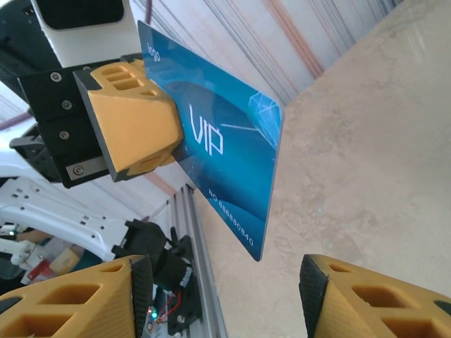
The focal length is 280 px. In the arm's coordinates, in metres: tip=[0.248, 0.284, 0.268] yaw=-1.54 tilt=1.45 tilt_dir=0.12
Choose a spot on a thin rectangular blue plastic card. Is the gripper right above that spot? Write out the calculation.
Thin rectangular blue plastic card: at (226, 153)
Where the gripper would land: below the image
Error right in the image ≈ 0.024 m
Error up in the image ≈ 0.010 m
Image right, in the arm's axes = (cos(yaw), sin(yaw)) = (cos(-1.54), sin(-1.54)) = (0.031, -1.000)
Image up, in the arm's axes = (-sin(yaw), cos(yaw)) = (1.000, 0.031)
Move = error right · image right + error up · image up = 0.024 · (0.031, -1.000) + 0.010 · (1.000, 0.031) = (0.011, -0.024) m
Target = tip + move = (0.248, 0.284) + (0.011, -0.024) = (0.259, 0.260) m
Distance to move = √(0.011² + (-0.024)²) = 0.026 m
Lined up (within 0.02 m)? 0.026 ≥ 0.02, so no
